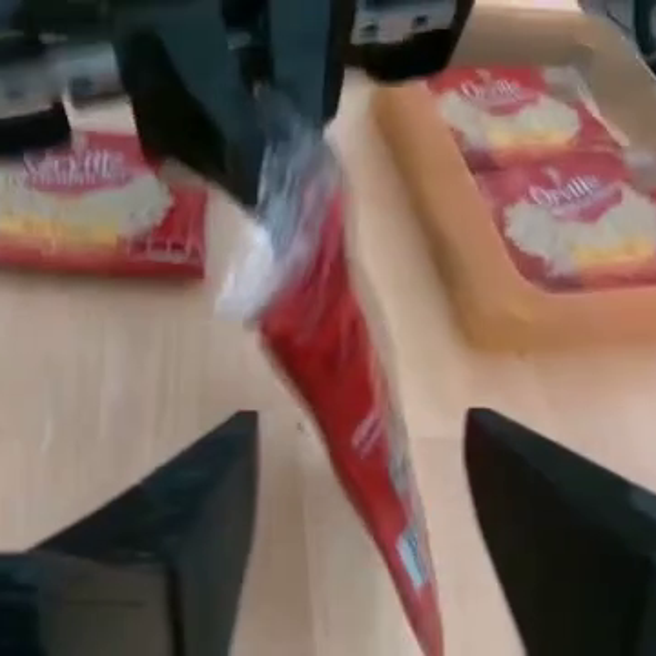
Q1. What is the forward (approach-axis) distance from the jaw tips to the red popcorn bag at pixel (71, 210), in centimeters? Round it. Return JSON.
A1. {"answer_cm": 22}

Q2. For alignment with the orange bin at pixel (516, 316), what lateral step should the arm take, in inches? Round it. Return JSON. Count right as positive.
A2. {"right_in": 4}

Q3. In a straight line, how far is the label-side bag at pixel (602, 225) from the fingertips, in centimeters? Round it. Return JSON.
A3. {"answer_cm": 31}

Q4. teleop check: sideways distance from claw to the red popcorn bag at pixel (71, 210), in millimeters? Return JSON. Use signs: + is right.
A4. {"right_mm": -134}

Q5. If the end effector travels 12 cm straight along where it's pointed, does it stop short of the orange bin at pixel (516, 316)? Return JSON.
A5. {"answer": true}

